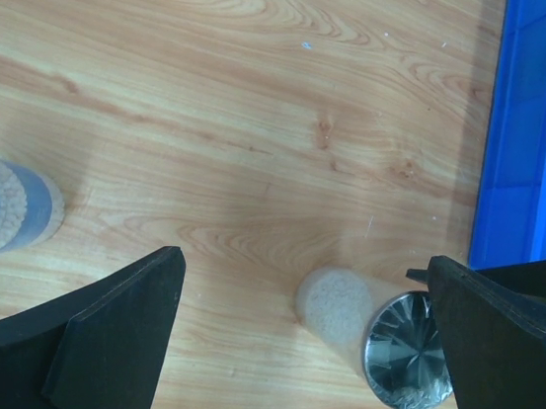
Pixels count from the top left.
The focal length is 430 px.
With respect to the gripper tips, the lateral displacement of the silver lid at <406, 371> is 5.8 centimeters right.
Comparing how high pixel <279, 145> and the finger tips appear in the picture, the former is higher.
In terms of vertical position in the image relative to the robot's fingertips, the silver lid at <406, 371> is further down.
